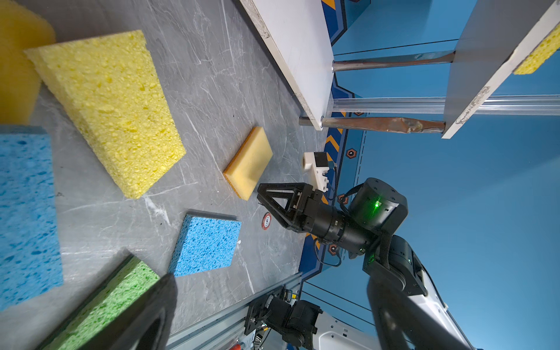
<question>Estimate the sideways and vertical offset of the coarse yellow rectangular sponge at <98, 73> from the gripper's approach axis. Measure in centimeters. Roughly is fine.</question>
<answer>The gripper should go 13 cm left and 8 cm up.</answer>
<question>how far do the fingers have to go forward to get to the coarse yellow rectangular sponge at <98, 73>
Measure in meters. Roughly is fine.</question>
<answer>0.10 m in the pointing direction.</answer>
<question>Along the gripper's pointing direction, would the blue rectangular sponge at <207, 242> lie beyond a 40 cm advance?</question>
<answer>no</answer>
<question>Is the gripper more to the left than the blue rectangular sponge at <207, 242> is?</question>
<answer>no</answer>
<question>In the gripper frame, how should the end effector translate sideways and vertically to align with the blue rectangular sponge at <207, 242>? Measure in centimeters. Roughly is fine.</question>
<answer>The in-plane displacement from the gripper axis to the blue rectangular sponge at <207, 242> amounts to 10 cm left and 14 cm down.</answer>
